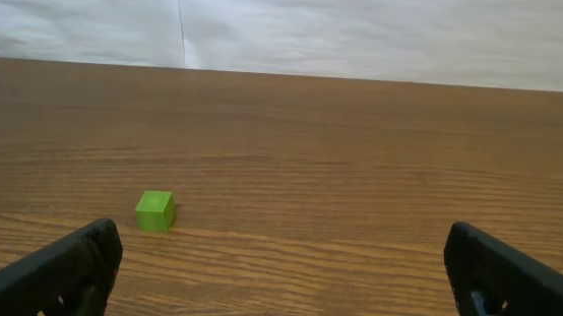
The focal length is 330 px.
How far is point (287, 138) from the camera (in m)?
0.461
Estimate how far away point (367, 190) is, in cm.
37.6
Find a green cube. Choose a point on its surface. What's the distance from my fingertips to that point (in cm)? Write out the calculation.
Where the fingertips would meet: at (281, 239), depth ≈ 9.9 cm
Green cube: at (154, 208), depth ≈ 30.4 cm
Forward = object depth − fingertip depth = 30.4 − 9.9 = 20.5 cm
Right of the fingertips ≈ -11.5 cm
Down from the fingertips ≈ 3.5 cm
Total distance = √(forward² + right² + down²) = √(20.5² + (-11.5)² + 3.5²) = 23.8 cm
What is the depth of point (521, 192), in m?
0.382
